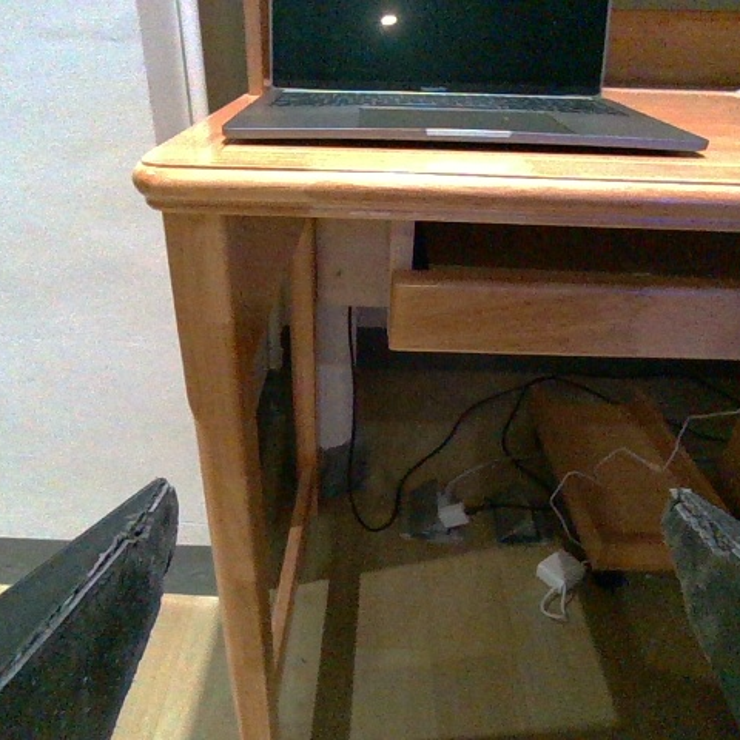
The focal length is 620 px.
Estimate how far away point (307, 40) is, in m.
0.55
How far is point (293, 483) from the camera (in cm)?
111.9
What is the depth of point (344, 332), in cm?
100.4
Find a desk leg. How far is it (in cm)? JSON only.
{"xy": [230, 262], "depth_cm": 37.5}
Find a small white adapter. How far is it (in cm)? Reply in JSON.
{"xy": [558, 569], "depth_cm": 100.4}
